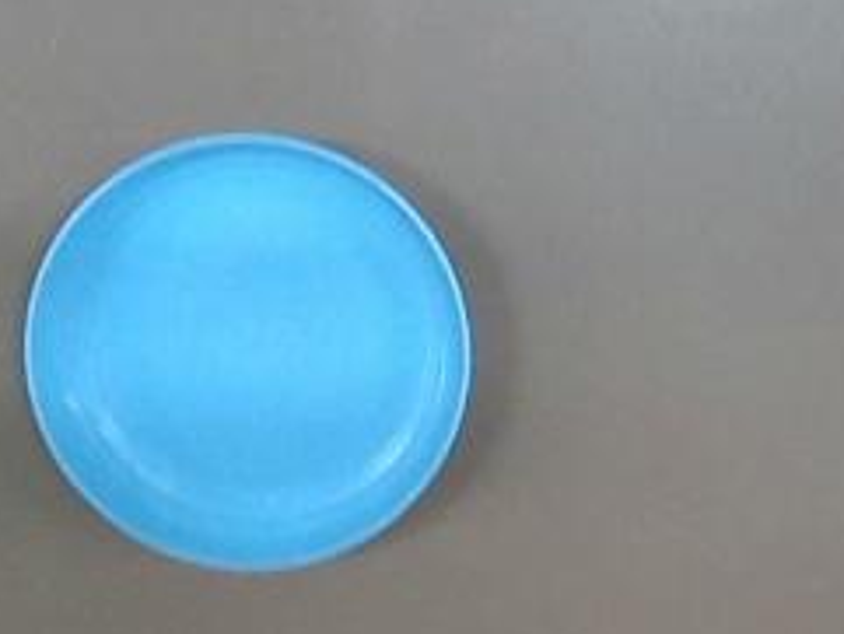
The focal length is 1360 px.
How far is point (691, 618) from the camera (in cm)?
65.5
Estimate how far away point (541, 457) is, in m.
0.64
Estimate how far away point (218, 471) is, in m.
0.62
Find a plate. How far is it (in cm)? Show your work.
Position in the image: (250, 327)
Opposite edges: (26, 352), (467, 352)
Span in the image = 467 − 26 = 441 px
Physical span ≈ 19.7 cm
Depth = focal length × physical span / span in the image = 1360 × 19.7 / 441 = 60.8 cm
